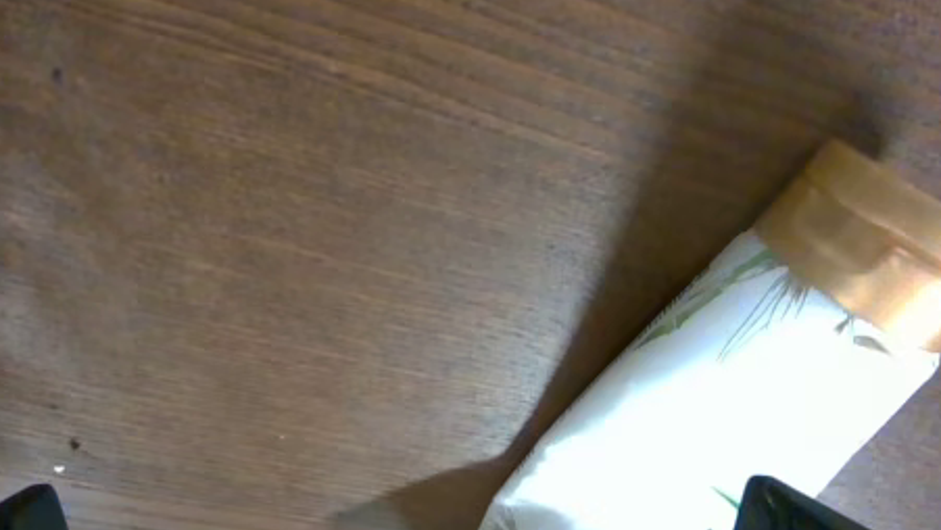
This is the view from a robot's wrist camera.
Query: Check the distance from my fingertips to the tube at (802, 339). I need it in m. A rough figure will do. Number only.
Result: 0.10
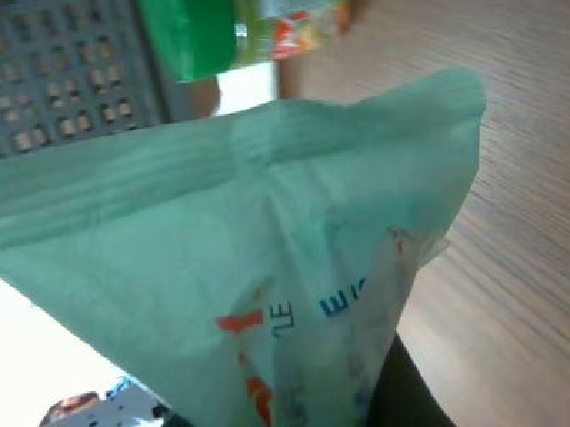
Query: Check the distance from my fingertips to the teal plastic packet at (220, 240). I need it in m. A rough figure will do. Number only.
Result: 0.03
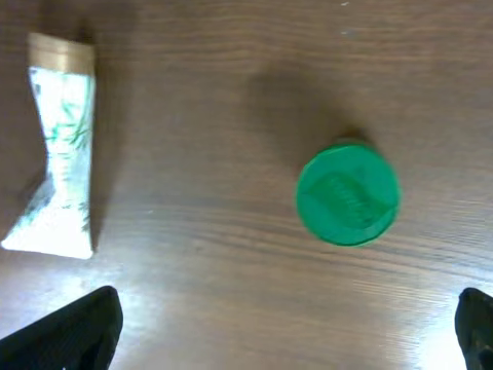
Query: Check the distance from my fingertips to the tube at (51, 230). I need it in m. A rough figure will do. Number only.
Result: 0.31
